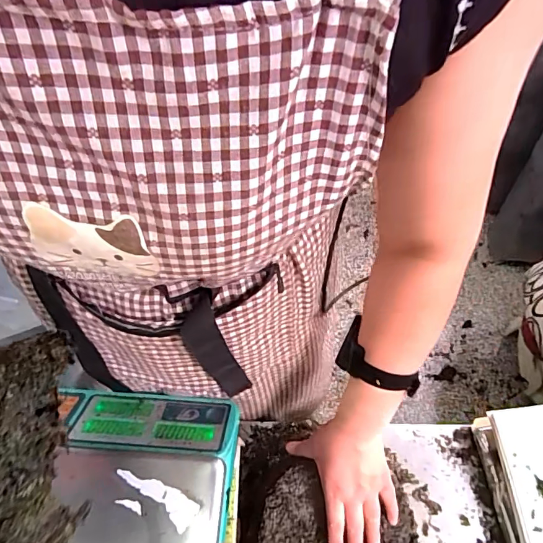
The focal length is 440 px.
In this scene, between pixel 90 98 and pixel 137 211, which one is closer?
pixel 90 98

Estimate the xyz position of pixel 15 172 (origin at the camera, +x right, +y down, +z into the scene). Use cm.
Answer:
(-11.9, -4.3, 21.9)

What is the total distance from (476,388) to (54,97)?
4.418 ft

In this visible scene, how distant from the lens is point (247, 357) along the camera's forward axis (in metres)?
0.46

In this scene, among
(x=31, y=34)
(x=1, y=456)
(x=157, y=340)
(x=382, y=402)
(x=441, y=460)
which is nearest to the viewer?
(x=31, y=34)

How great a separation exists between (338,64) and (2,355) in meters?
0.37

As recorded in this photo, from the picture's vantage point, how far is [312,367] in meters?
0.59

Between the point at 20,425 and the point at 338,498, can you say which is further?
the point at 338,498

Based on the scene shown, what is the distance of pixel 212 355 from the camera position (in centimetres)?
41.5

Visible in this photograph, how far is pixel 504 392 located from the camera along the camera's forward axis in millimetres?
1233

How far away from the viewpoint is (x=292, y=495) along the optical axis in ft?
1.67

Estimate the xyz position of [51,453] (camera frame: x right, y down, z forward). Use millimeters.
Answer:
(-167, 141, 319)

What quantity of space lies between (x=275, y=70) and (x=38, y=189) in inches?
4.96

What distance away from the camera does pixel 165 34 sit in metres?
0.18

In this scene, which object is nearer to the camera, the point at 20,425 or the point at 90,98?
the point at 90,98

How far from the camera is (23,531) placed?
11.10 inches

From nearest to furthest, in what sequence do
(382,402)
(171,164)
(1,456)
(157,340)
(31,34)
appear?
(31,34) < (171,164) < (1,456) < (157,340) < (382,402)

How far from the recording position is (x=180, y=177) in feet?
0.71

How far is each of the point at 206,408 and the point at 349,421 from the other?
180mm

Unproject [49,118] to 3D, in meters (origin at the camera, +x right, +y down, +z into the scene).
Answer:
(-0.091, -0.060, 0.196)

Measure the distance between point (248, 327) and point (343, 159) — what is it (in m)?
0.23

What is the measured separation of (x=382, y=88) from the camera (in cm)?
19.6

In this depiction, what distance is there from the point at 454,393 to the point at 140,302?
1160 mm
